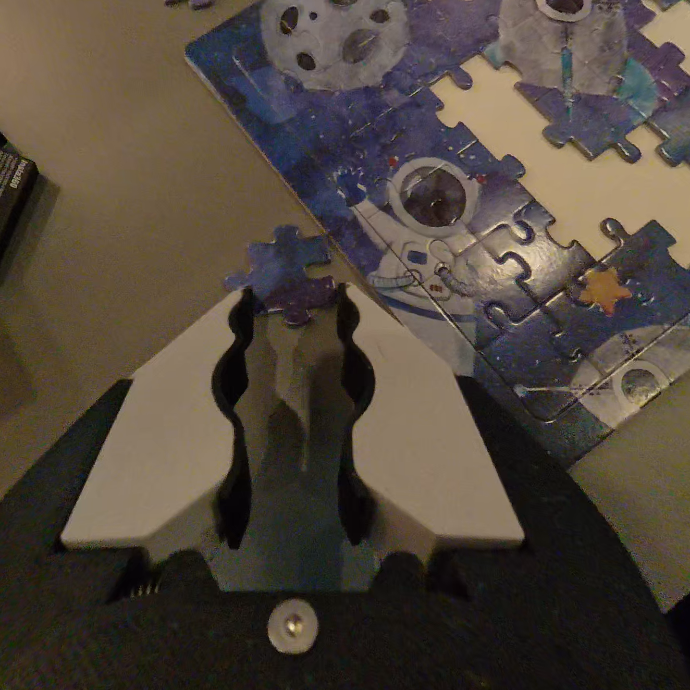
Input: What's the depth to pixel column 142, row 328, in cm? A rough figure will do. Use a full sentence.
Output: From the viewpoint of this photo, pixel column 142, row 328 is 14 centimeters away.
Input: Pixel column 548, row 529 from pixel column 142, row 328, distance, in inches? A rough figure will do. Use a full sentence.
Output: The segment joining pixel column 548, row 529 and pixel column 142, row 328 has a length of 5 inches.
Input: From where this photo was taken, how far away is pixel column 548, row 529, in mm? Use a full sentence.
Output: The camera is separated from pixel column 548, row 529 by 69 millimeters.
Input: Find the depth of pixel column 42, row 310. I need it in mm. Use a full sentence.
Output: Pixel column 42, row 310 sits 143 millimeters from the camera.
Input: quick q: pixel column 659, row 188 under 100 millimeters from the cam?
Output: No.
